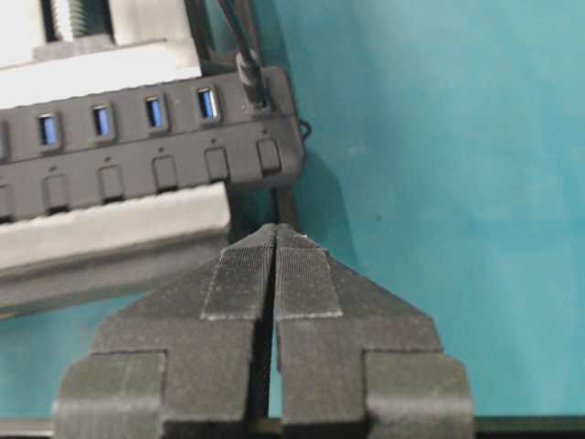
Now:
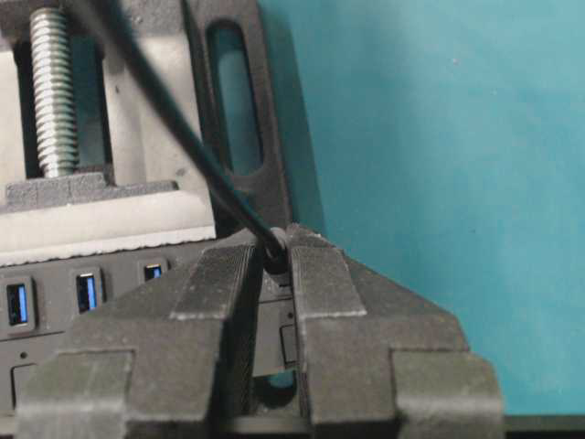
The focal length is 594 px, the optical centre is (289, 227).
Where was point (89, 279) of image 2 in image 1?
[102, 110]
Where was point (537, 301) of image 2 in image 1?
[477, 148]
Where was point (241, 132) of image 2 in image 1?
[221, 23]
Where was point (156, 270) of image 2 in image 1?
[155, 102]
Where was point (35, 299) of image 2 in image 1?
[61, 127]
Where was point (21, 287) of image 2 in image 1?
[49, 119]
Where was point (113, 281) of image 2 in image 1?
[121, 111]
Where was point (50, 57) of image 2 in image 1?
out of view
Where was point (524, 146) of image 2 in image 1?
[461, 24]
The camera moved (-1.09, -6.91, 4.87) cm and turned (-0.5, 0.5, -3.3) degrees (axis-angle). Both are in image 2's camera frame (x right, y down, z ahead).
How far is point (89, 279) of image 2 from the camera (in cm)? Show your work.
Match in image 1: (102, 110)
Lens distortion: small
With the camera's turn undone = (102, 110) rotated by (0.5, -0.5, 3.3) degrees = (103, 94)
Disparity in y = 94 - 279 = -185 px
Pixels from centre = 94 - 227 = -133 px
Depth = (focal length * move down - pixels from centre * move ahead) / disparity = (594 * (-6.91) - (-133) * 4.87) / (-185) = (-4104.54 - (-647.71)) / (-185) = -3456.83 / (-185) = 18.7 cm
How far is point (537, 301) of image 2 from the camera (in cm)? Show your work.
Match in image 1: (477, 148)
Lens distortion: small
With the camera's turn undone = (477, 148) rotated by (0.5, -0.5, 3.3) degrees = (476, 154)
Disparity in y = 154 - 301 = -147 px
Pixels from centre = 154 - 227 = -73 px
Depth = (focal length * move down - pixels from centre * move ahead) / disparity = (594 * (-6.91) - (-73) * 4.87) / (-147) = (-4104.54 - (-355.51)) / (-147) = -3749.03 / (-147) = 25.5 cm
